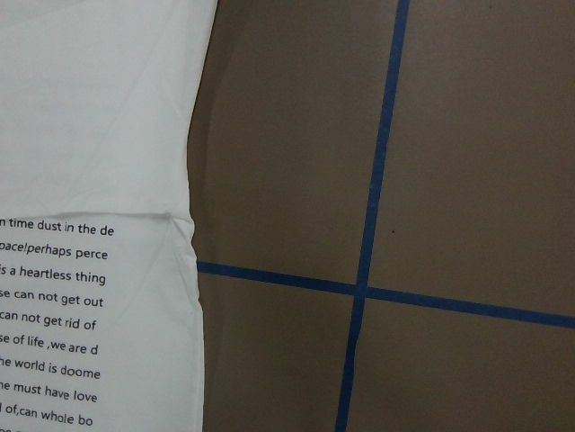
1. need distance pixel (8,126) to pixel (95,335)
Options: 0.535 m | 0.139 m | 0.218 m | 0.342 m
0.218 m
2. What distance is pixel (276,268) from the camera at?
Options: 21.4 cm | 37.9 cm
37.9 cm
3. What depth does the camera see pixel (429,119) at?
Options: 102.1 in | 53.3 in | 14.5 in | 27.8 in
14.5 in
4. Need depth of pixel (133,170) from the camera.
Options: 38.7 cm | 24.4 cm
38.7 cm
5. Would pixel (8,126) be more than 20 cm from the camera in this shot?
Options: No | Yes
Yes
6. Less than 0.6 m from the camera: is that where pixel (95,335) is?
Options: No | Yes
Yes
